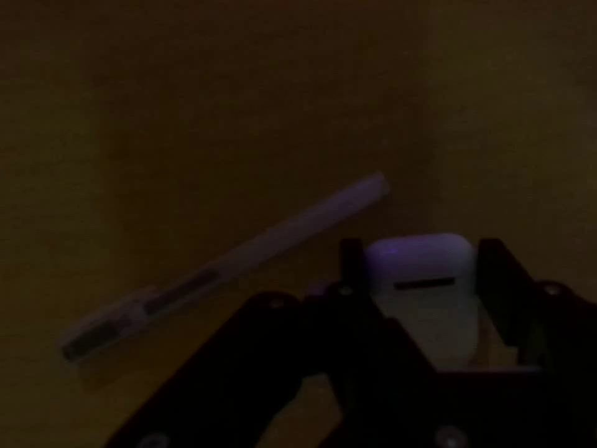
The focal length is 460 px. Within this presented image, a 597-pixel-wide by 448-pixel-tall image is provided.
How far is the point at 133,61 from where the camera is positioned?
0.171m

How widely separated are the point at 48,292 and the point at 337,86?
0.137 metres

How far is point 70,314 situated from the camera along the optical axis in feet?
0.617

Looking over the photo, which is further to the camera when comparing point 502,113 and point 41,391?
point 41,391

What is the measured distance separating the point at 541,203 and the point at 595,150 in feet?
0.094

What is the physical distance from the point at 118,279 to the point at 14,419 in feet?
0.245

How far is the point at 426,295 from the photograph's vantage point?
16.1 centimetres

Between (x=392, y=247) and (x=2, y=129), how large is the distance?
0.148 m

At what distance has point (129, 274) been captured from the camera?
0.605 feet

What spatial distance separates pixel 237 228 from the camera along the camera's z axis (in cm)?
17.9

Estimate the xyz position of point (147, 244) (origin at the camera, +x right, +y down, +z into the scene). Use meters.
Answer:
(-0.058, 0.008, 0.182)

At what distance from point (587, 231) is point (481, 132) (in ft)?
0.198

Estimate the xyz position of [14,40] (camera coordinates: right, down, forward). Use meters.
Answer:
(-0.100, -0.065, 0.172)

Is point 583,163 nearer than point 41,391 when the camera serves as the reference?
Yes

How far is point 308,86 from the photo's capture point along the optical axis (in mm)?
169

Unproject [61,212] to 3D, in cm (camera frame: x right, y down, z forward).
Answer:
(-8.8, -0.4, 18.1)

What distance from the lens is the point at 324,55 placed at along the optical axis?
0.167 m

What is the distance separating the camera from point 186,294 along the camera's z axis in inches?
7.09

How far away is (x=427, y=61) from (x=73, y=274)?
15.7cm

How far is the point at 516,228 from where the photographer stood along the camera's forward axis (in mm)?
175

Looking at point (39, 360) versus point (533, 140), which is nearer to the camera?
point (533, 140)
